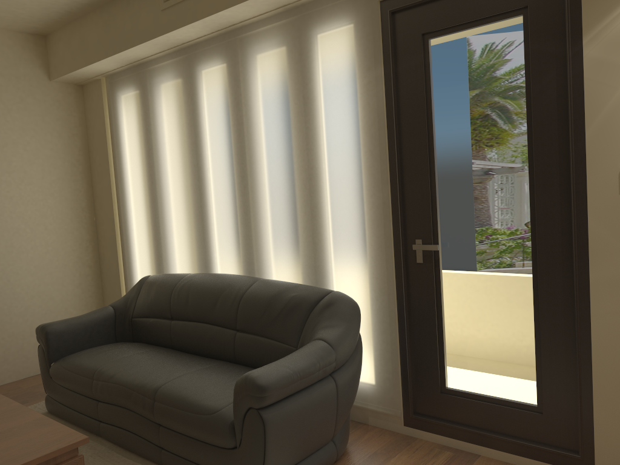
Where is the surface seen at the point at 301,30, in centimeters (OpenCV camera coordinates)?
(-5, -124, 330)

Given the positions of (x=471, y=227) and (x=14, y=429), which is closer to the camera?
(x=14, y=429)

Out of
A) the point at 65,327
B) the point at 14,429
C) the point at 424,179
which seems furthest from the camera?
the point at 65,327

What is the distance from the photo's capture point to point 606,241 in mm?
2356

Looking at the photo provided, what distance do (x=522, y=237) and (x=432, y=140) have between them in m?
0.69

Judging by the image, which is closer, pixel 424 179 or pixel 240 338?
pixel 424 179

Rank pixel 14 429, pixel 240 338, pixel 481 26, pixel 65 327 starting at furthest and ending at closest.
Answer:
pixel 65 327, pixel 240 338, pixel 481 26, pixel 14 429

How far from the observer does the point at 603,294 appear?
2.38 m

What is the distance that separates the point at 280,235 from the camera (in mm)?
3593

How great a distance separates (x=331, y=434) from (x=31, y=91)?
3950 mm

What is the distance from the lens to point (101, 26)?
13.8 feet

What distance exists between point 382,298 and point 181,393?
4.02 feet

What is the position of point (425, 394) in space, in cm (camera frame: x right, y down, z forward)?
(66, 92, 305)

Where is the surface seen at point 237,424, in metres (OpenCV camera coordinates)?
(-0.33, 0.88, 2.47)

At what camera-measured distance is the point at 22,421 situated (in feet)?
8.14

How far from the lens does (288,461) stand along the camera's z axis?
252 centimetres

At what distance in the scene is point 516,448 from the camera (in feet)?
8.90

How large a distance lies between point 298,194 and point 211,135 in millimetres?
935

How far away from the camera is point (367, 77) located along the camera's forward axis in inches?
119

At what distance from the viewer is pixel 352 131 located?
123 inches

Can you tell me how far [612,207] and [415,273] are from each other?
105 centimetres

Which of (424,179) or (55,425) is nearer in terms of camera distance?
(55,425)

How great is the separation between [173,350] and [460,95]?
241 cm
